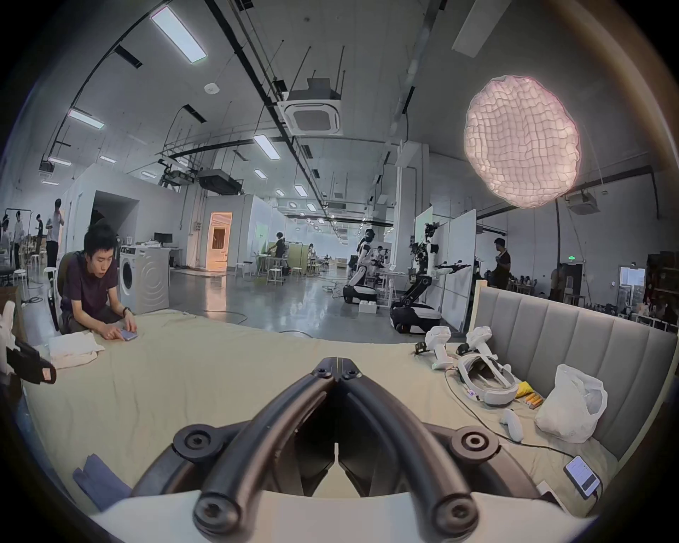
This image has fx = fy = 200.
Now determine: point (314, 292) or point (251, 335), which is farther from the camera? point (314, 292)
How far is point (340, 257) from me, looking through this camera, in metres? 7.19
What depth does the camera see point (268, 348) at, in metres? 0.82
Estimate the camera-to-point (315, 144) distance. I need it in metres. 6.08
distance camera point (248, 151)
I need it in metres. 5.93
